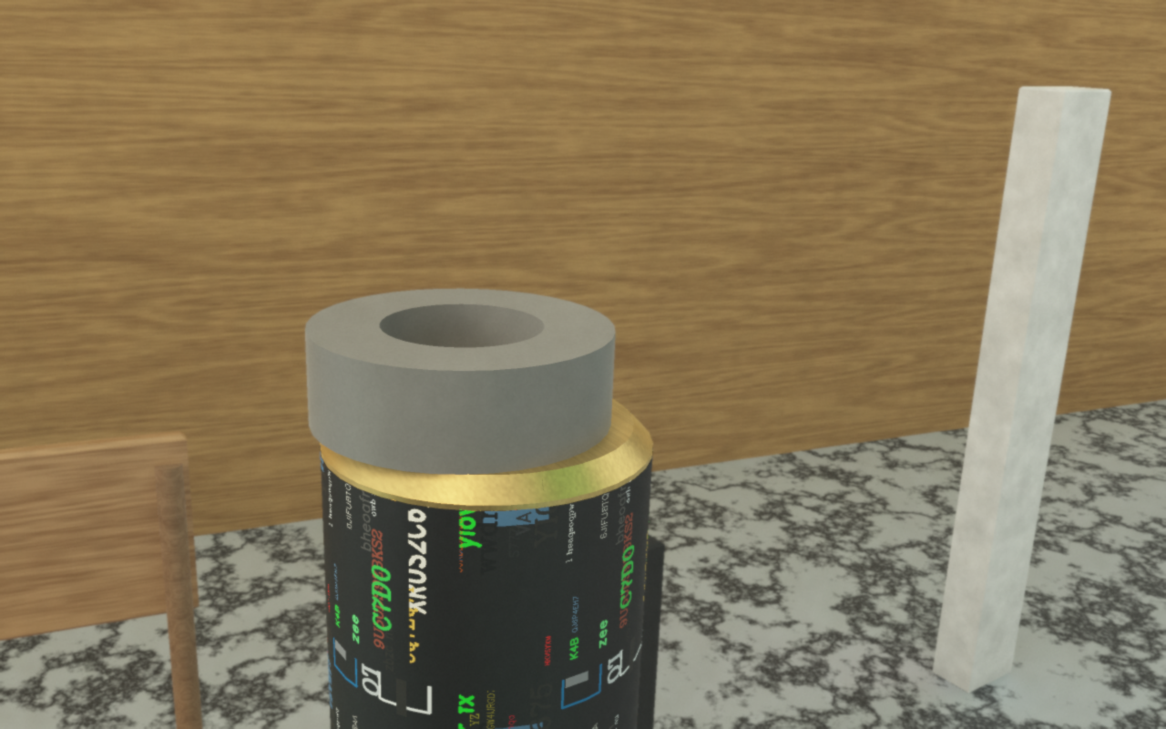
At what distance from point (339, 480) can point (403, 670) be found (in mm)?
37

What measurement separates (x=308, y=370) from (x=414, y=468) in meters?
0.031

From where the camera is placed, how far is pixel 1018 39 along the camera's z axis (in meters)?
3.395

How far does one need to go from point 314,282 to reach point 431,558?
103.51 inches

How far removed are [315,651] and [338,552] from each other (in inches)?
88.15

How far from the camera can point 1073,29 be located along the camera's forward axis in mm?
3470

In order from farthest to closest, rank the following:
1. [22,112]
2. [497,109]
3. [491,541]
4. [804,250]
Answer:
[804,250] > [497,109] > [22,112] > [491,541]

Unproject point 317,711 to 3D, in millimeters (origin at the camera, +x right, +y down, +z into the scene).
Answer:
(-509, 664, 2117)

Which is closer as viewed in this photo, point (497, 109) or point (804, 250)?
point (497, 109)

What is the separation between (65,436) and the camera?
2.600 metres

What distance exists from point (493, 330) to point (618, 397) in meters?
2.958

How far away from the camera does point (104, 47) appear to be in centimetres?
240.1

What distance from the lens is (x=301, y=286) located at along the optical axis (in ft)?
8.937

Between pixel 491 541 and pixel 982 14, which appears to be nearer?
pixel 491 541

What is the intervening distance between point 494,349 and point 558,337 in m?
0.015

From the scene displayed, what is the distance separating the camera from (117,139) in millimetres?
2464

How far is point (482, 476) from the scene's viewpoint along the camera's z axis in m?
0.193

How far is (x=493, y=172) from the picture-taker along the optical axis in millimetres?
2838

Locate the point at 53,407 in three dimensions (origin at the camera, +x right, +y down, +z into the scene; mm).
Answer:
(-1232, 101, 2572)

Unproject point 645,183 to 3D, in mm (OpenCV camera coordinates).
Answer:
(171, -494, 3022)

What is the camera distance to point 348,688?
214mm

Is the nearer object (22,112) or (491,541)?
(491,541)

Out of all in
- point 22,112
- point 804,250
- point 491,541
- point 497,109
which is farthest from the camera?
point 804,250
